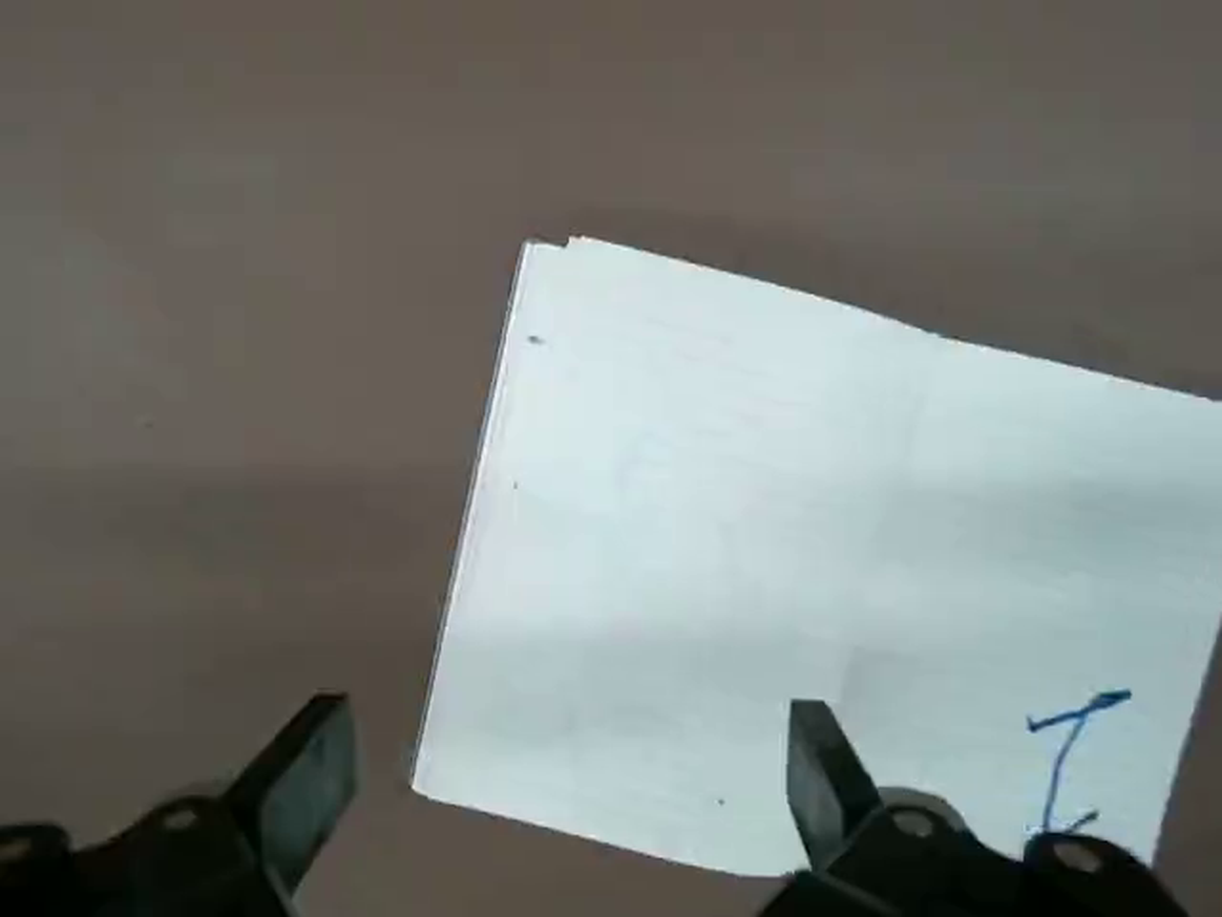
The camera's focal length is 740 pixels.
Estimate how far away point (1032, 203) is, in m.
0.265
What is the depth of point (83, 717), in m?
0.279
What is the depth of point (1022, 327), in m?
0.269
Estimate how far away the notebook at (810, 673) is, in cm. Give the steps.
Physical size ≈ 21.4 cm
Edge pixels: (761, 874), (898, 324)
Apparent size = √((898 - 761)² + (874 - 324)²) = 567 px
Distance = focal length · physical size / apparent size = 740 · 21.4 / 567 = 27.9 cm
